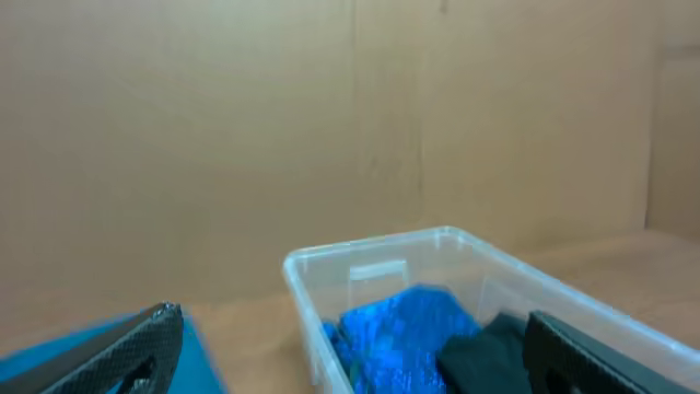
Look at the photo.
In this picture, how far from the camera is the surface at x=658, y=319? -> 53.8 cm.
Pick the farther one: the surface at x=479, y=23 or the surface at x=272, y=64. -> The surface at x=479, y=23.
Say the depth of the surface at x=353, y=181. -> 66.9 cm.
